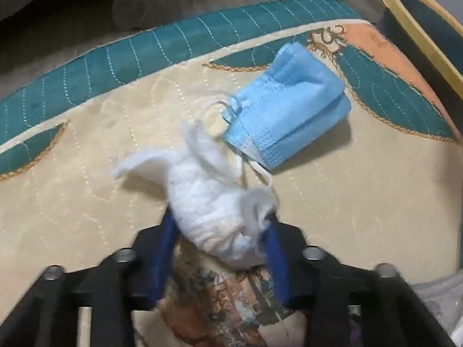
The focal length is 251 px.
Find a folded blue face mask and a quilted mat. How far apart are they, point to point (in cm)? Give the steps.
Folded blue face mask: pixel (289, 108), depth ≈ 13.4 cm
Quilted mat: pixel (57, 186), depth ≈ 12.8 cm
Offset in the image plane ≈ 14.4 cm
Depth offset = 13.4 - 12.8 = 0.6 cm
Distance = √(offset in the image plane² + depth offset²) = √(14.4² + 0.6²) = 14.4 cm
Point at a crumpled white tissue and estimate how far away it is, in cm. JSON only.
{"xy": [208, 202], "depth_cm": 10.5}
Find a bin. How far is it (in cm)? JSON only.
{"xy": [423, 48], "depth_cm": 16.7}
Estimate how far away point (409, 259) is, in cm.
11.6
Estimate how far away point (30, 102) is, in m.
0.14
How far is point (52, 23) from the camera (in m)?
0.55
